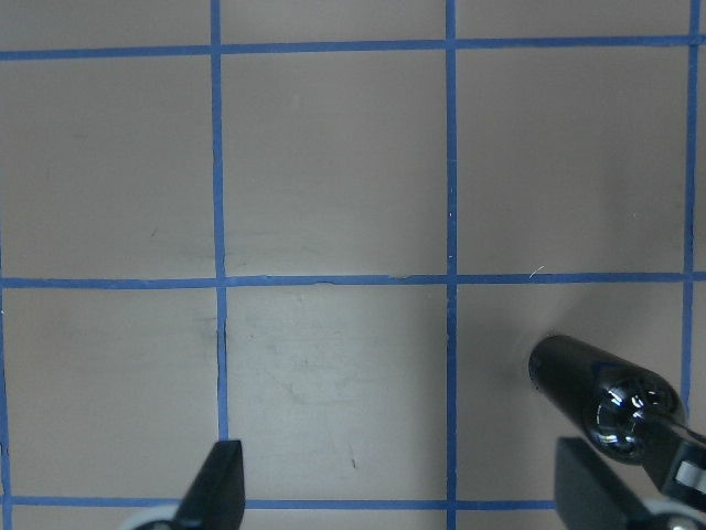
Using depth, how far is point (56, 76) from point (646, 42)? Use a full sentence. The real-world distance between point (56, 76) and point (646, 42) is approximately 60.6cm.
Compared with point (638, 451), is point (185, 78) farther from the camera? Reply YES or NO. YES
depth of point (185, 29)
Use a full sentence. Point (185, 29) is at a depth of 52.4cm.
How much is the distance from point (23, 486) to point (185, 29)? Use a full sentence. The 3D distance between point (23, 486) and point (185, 29) comes to 51.7cm.
In this picture, how far from the camera is point (56, 76)? Use a full sentence. The camera depth at point (56, 76) is 53.0cm.
Tell me the distance between the camera and point (512, 294). Use a full sentence. In camera coordinates, point (512, 294) has a depth of 52.6cm.
Guess how far point (23, 486) is from the lens. Use a full sentence. In camera coordinates, point (23, 486) has a depth of 54.9cm.
